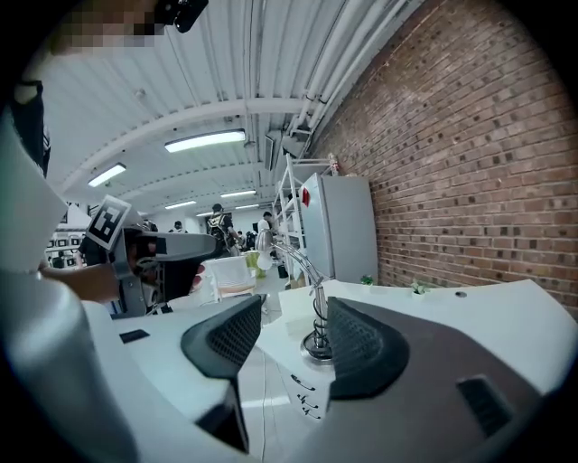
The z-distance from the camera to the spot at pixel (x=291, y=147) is 2.35 meters.
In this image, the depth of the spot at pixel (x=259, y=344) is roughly 0.40 meters.
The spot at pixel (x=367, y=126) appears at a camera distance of 1.05 meters.
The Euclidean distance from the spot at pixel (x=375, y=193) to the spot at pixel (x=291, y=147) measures 1.86 meters.
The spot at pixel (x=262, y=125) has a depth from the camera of 2.05 meters.
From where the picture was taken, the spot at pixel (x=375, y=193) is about 1.18 meters away.
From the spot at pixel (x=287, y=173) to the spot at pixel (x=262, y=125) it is 1.20 meters.
